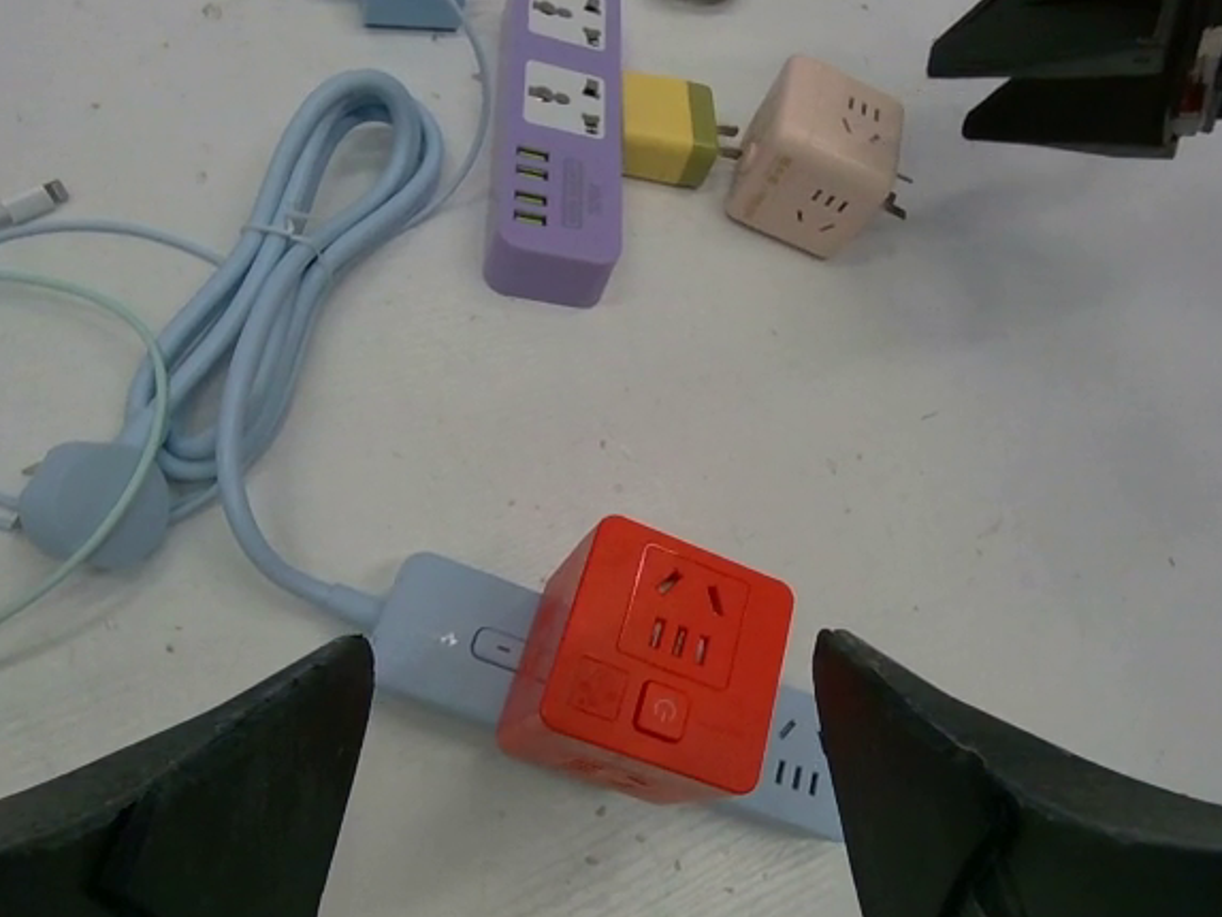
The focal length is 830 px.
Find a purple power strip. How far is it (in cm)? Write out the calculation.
Location: (553, 250)
Edges: (496, 140), (621, 150)
Size in pixels = √((621 - 496)² + (150 - 140)²) = 125 px
True size ≈ 5.1 cm
Depth = focal length · true size / size in pixels = 830 · 5.1 / 125 = 33.9 cm
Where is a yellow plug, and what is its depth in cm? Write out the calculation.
Location: (672, 133)
Edges: (681, 79), (681, 186)
Size in pixels = 186 - 79 = 107 px
True size ≈ 4.7 cm
Depth = focal length · true size / size in pixels = 830 · 4.7 / 107 = 36.5 cm
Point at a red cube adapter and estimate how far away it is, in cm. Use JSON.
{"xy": [649, 677], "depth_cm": 20.7}
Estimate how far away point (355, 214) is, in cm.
30.4
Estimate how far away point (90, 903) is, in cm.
7.0
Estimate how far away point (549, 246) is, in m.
0.312
